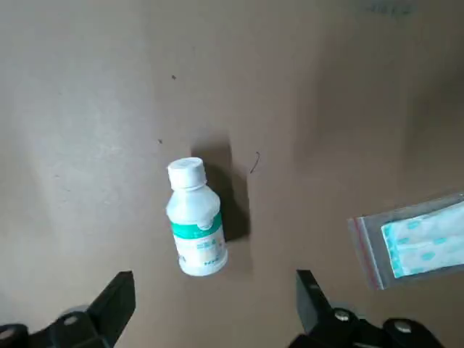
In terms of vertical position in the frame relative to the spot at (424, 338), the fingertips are further up.
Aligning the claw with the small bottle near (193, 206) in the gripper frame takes 0.02m left and 0.02m up.
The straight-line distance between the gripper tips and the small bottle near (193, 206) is 0.08m.
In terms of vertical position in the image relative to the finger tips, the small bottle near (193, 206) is further up.
